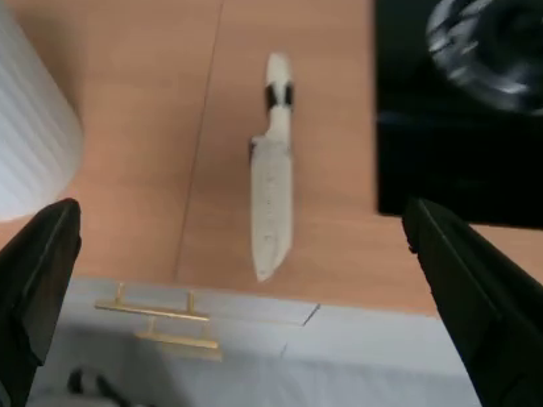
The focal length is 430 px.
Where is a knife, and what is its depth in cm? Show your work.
Position in the image: (272, 208)
Endpoints: (250, 167), (291, 167)
Span in the image = 291 - 250 = 41 px
Actual span ≈ 4.3 cm
Distance from the camera = focal length × actual span / span in the image = 430 × 4.3 / 41 = 45.1 cm
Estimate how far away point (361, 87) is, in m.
0.50
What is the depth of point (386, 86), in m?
0.50
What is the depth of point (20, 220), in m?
0.45
